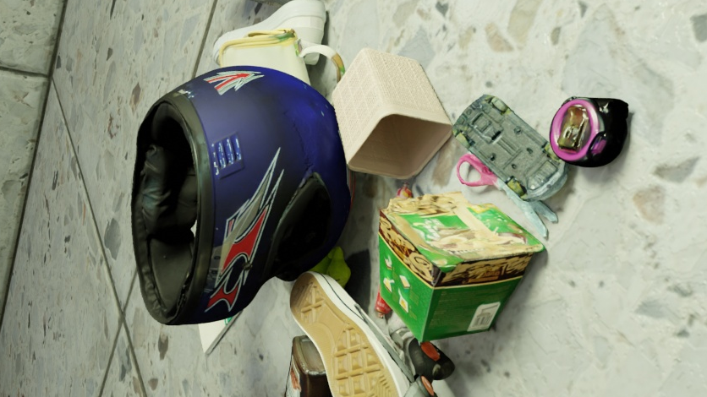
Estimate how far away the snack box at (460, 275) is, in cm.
72.1
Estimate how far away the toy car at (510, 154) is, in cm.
69.6
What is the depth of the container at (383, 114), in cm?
84.1
